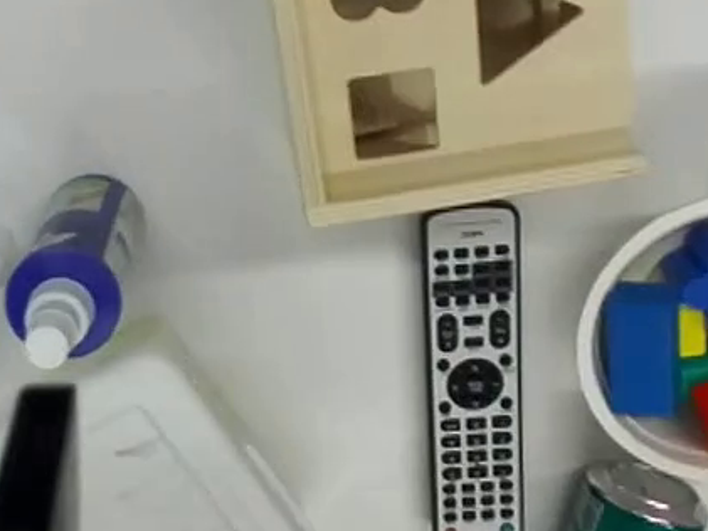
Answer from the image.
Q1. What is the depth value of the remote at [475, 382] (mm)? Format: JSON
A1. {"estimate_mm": 673}

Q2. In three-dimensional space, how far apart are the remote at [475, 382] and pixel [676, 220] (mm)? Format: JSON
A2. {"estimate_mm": 130}

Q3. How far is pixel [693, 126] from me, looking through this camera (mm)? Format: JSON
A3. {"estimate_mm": 672}

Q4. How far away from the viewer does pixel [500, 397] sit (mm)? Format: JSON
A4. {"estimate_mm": 677}

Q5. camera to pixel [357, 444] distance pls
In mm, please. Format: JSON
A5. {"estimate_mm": 707}

